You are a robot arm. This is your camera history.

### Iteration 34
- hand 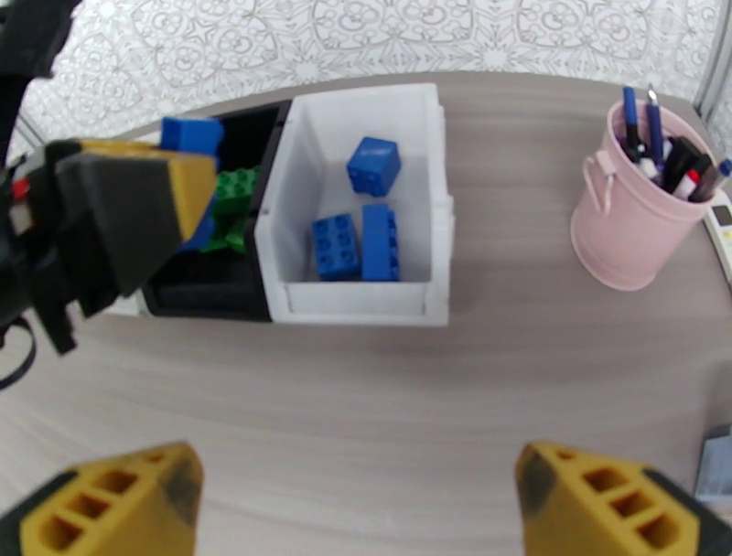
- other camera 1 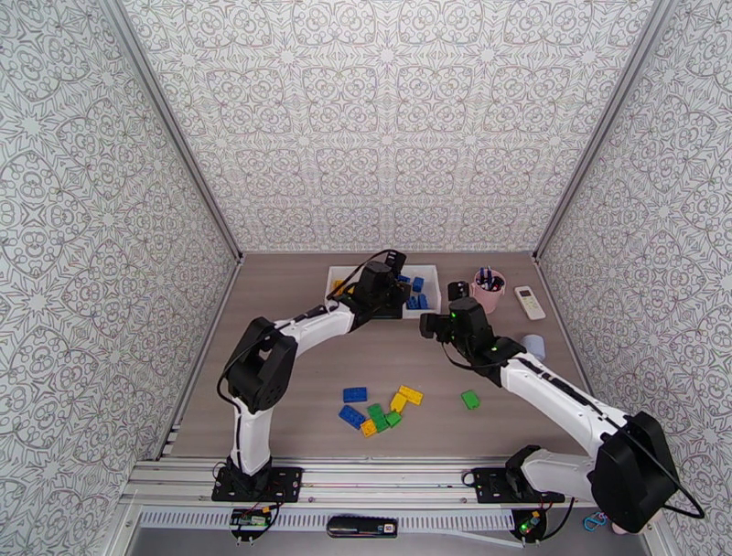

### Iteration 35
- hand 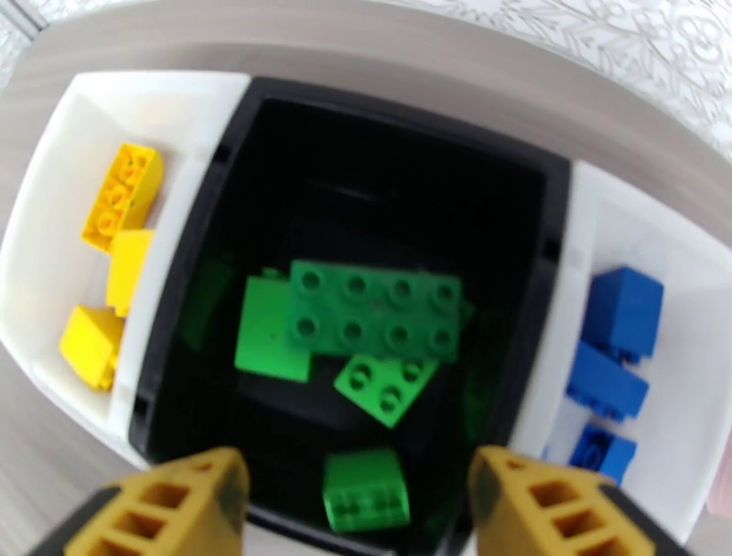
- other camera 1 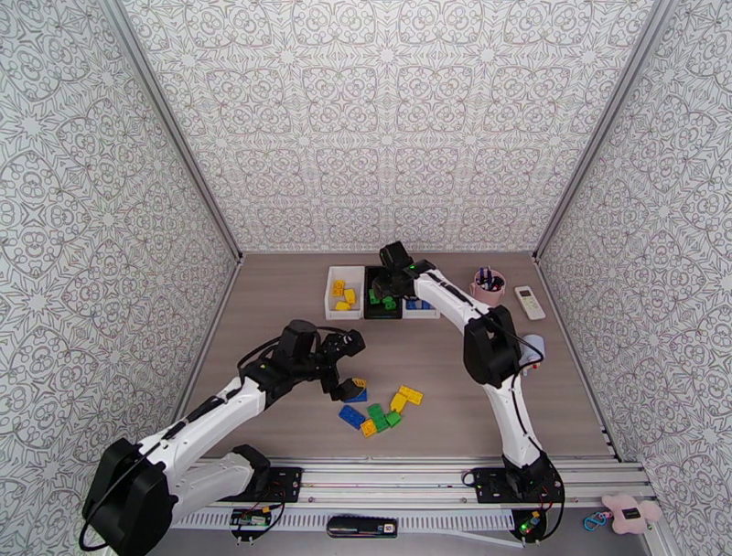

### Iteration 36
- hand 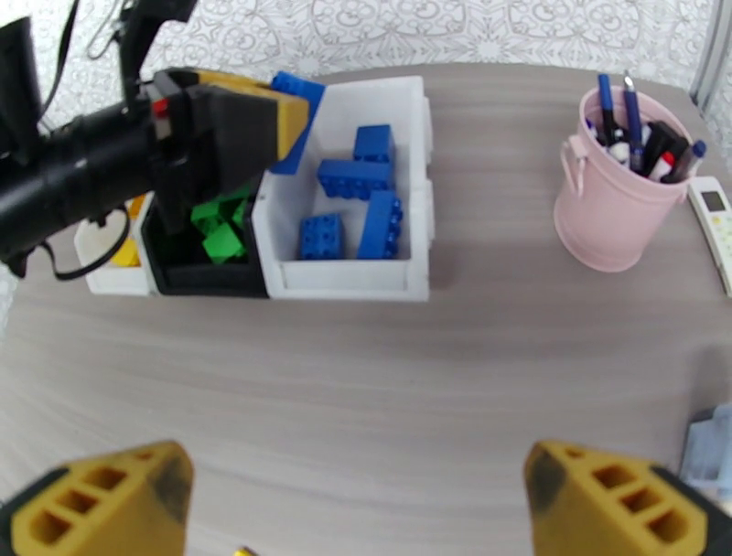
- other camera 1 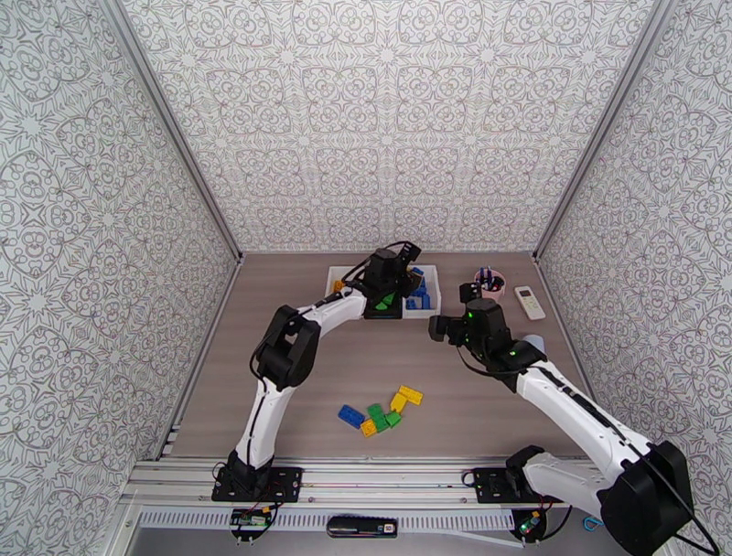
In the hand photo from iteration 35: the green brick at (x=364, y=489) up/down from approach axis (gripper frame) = Down by 4.5 cm.
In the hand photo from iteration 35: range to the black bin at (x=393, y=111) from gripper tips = 10.8 cm.
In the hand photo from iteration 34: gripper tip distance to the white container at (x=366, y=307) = 15.9 cm.
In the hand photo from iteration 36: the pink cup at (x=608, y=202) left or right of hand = Right.
